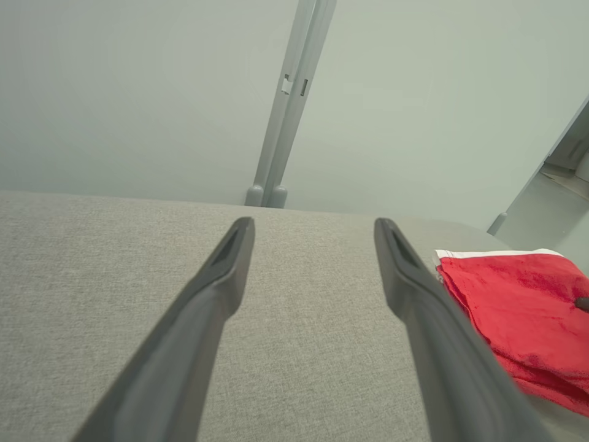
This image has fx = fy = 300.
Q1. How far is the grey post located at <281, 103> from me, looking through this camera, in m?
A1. I'd say 0.595 metres.

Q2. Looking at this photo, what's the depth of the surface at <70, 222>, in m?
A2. 0.270 metres, roughly.

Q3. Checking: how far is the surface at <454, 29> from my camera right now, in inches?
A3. The surface at <454, 29> sits about 24.3 inches away.

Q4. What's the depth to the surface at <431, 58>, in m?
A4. It's roughly 0.641 metres from the lens.

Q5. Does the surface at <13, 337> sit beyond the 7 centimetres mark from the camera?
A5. yes

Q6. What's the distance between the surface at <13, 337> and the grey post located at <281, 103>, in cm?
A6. Looks like 53.9 centimetres.

